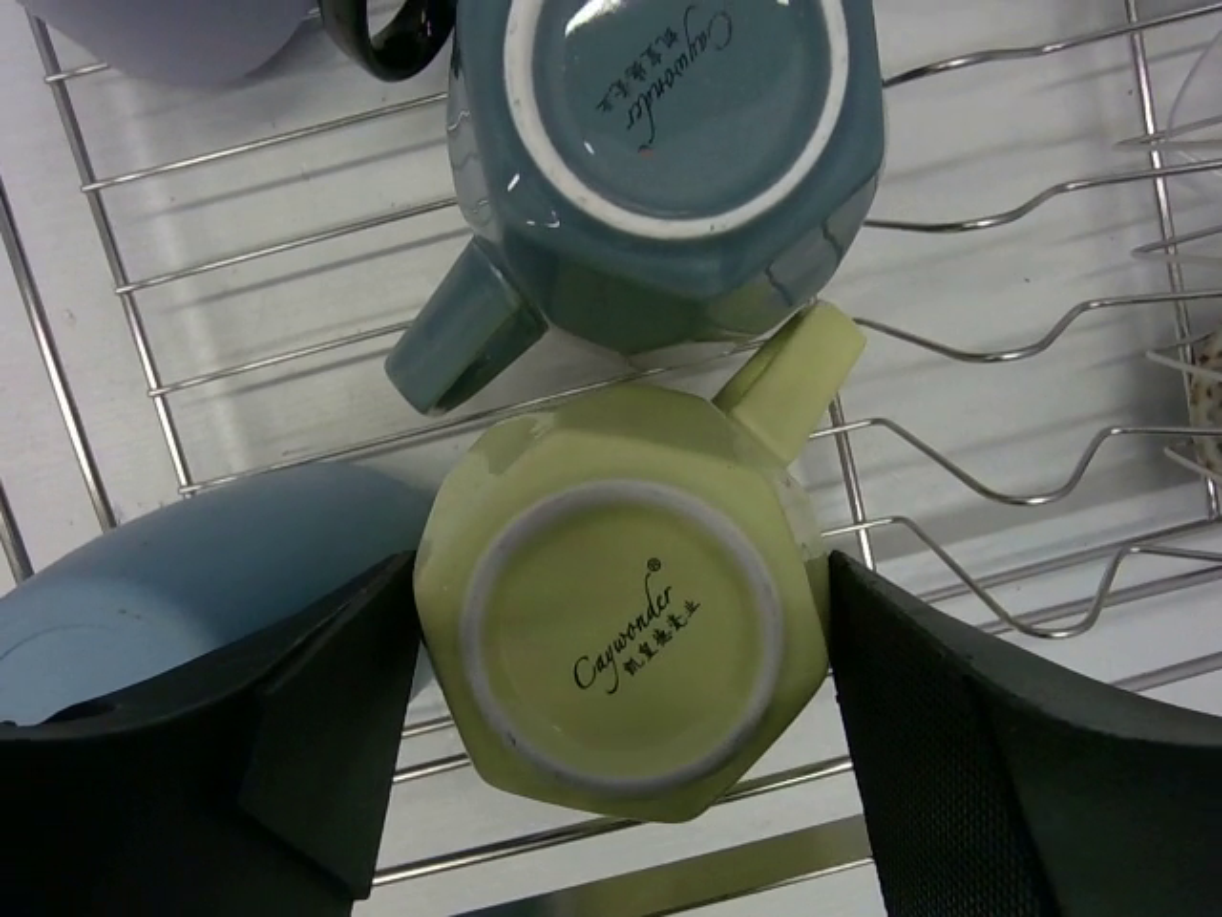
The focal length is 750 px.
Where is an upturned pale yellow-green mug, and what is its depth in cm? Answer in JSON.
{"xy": [621, 640], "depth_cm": 11.6}
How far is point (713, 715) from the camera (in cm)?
11.7
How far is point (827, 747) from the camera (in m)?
0.263
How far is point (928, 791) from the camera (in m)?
0.098
